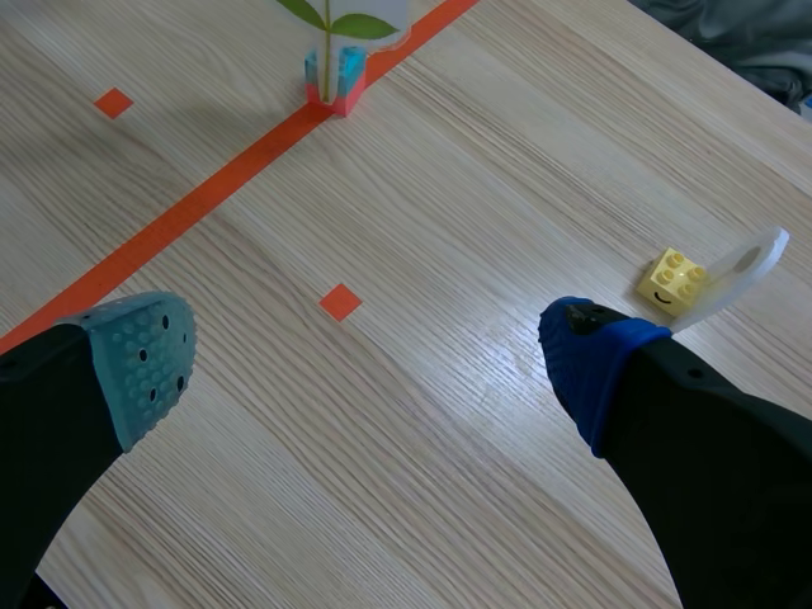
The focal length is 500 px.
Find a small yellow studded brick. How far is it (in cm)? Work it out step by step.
Position in the image: (673, 282)
Edges: (657, 306), (688, 260)
Apparent span = √((688 − 657)² + (306 − 260)²) = 55 px
Actual span ≈ 3.9 cm
Distance = focal length × actual span ÷ apparent span = 500 × 3.9 ÷ 55 = 35.5 cm
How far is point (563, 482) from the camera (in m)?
0.297
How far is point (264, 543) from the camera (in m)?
0.263
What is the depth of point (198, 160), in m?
0.340
